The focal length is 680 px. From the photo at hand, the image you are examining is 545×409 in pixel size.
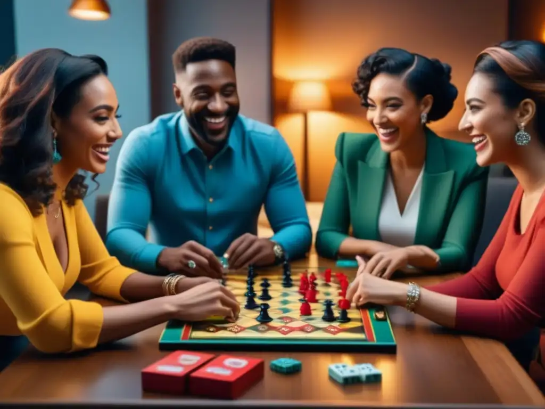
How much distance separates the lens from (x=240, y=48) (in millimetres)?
4473

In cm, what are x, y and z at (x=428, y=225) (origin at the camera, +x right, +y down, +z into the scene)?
(52, 7, 226)

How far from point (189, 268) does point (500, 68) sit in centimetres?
99

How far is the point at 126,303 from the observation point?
5.74 feet

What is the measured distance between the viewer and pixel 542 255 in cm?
147

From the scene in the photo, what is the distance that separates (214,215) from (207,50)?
56cm

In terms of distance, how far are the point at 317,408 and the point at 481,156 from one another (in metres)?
0.96

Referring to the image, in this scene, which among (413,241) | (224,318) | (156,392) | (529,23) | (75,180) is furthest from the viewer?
(529,23)

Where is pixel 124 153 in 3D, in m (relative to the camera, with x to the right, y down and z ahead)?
(-0.51, -0.18, 2.33)

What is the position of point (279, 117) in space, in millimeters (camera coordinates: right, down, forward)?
(49, -594, 4656)

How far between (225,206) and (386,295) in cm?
97

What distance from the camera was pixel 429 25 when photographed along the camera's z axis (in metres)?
4.51

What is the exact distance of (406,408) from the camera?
42.5 inches

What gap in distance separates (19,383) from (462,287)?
113 cm

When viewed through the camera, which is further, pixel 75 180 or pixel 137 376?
pixel 75 180

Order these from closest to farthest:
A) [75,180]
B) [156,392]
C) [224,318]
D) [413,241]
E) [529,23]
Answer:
[156,392], [224,318], [75,180], [413,241], [529,23]

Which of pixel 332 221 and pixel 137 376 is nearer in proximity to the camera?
pixel 137 376

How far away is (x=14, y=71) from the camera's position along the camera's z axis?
1507mm

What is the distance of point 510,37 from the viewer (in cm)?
452

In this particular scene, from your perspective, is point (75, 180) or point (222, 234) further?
point (222, 234)

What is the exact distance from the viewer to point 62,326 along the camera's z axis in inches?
51.6

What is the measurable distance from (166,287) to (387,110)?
1.00 meters

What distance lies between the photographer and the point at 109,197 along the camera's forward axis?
2822 mm
